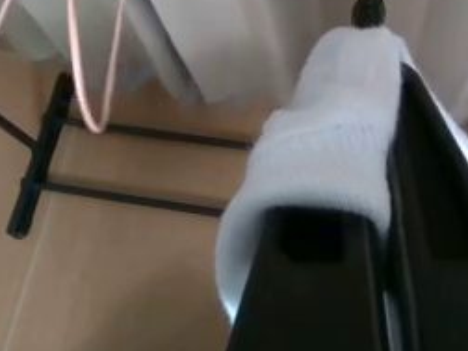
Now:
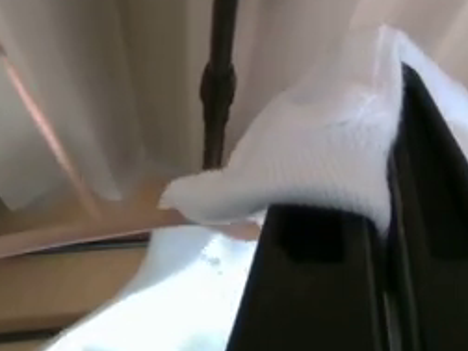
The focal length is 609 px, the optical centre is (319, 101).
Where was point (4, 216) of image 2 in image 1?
[203, 106]
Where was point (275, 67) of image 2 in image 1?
[453, 8]
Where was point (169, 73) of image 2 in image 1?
[350, 0]
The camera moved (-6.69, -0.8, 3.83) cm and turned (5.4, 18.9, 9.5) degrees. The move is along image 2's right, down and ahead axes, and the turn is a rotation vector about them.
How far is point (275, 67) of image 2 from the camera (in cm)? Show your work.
In image 1: (453, 8)
Lens distortion: small
With the camera's turn undone = (453, 8) rotated by (-5.4, -18.9, -9.5) degrees = (238, 63)
Shift in x = 238 − 275 = -37 px
Pixels from centre = 238 − 319 = -81 px
Depth = (focal length × move right − pixels from centre × move ahead) / shift = (609 × (-6.69) − (-81) × 3.83) / (-37) = (-4074.21 − (-310.23)) / (-37) = -3763.98 / (-37) = 101.7 cm
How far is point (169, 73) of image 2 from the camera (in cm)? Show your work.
In image 1: (350, 0)
Lens distortion: small
With the camera's turn undone = (350, 0) rotated by (-5.4, -18.9, -9.5) degrees = (133, 69)
Shift in x = 133 − 169 = -36 px
Pixels from centre = 133 − 319 = -186 px
Depth = (focal length × move right − pixels from centre × move ahead) / shift = (609 × (-6.69) − (-186) × 3.83) / (-36) = (-4074.21 − (-712.38)) / (-36) = -3361.83 / (-36) = 93.4 cm
